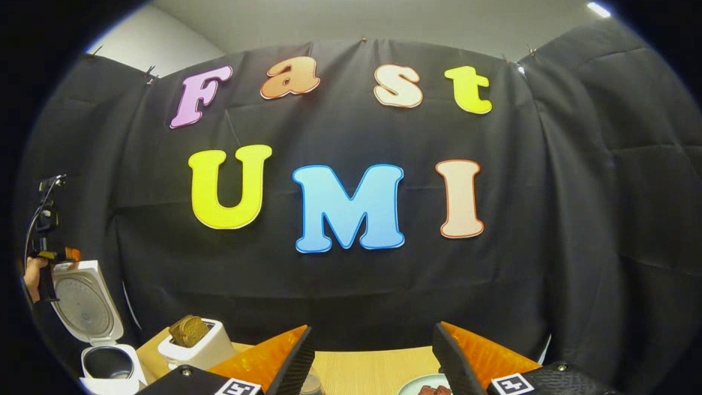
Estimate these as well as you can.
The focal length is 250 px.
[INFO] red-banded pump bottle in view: no
[INFO] white toaster pixel: (x=206, y=354)
